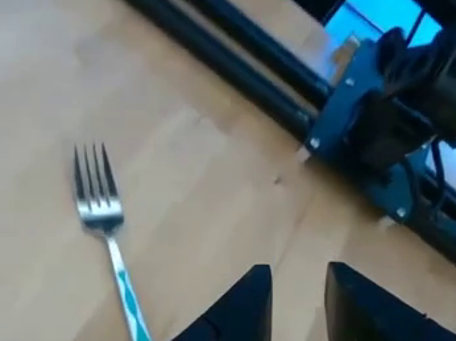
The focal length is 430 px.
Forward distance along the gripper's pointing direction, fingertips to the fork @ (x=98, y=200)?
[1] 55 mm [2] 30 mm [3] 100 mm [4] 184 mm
[4] 184 mm
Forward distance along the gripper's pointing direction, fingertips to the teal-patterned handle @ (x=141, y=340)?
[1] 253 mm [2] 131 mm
[2] 131 mm
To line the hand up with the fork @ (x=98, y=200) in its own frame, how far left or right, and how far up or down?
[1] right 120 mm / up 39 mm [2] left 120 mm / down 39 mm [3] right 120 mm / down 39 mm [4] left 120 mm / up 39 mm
[2] left 120 mm / down 39 mm
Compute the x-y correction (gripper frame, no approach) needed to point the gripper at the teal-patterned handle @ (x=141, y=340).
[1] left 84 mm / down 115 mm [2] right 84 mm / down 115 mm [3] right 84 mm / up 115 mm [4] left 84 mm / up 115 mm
[1] left 84 mm / down 115 mm
